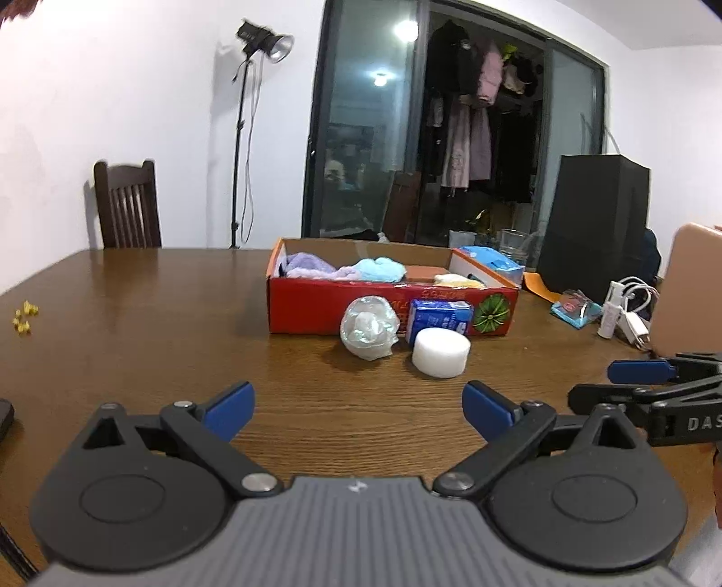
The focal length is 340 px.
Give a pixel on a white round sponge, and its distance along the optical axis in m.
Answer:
(441, 352), 0.329 m

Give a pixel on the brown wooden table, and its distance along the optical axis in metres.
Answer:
[158, 316], 0.386 metres

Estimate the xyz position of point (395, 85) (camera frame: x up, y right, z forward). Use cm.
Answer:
(136.7, 22.9, 180.2)

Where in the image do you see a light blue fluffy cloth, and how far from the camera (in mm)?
(379, 269), 520 mm

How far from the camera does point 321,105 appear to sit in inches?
68.67

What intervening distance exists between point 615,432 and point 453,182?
329.2 cm

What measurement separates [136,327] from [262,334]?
166mm

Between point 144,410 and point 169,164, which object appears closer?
point 144,410

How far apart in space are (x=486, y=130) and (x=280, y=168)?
215.1cm

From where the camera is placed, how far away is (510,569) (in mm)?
35

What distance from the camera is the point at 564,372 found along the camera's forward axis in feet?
1.15

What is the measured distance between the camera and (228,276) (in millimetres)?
548

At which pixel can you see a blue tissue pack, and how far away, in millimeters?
(435,318), 373 millimeters

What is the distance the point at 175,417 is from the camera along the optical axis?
8.3 cm

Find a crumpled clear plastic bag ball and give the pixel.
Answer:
(369, 327)

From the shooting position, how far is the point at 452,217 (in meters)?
3.62

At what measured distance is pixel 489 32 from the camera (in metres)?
1.99

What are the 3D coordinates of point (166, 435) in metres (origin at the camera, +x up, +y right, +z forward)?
(-0.038, -0.056, 0.081)

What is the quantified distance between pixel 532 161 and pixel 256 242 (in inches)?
113.09

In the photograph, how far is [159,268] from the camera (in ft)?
1.83

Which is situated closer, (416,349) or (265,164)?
(416,349)

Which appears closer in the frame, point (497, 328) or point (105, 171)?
point (497, 328)

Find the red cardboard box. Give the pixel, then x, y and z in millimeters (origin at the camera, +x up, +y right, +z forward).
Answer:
(315, 307), at (-6, -49, 374)
